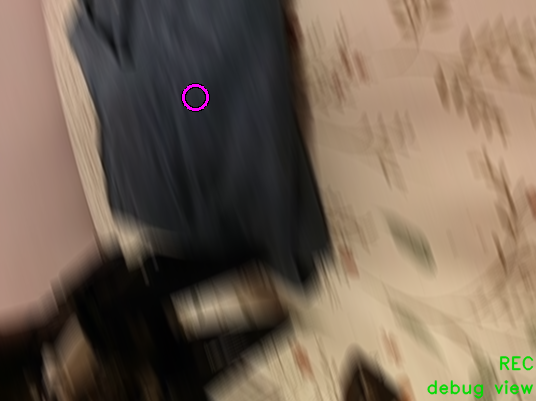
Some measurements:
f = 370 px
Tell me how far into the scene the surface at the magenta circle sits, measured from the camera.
The surface at the magenta circle sits about 179 mm away.
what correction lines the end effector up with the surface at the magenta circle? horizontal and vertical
The offset is 17 mm left and 54 mm up.
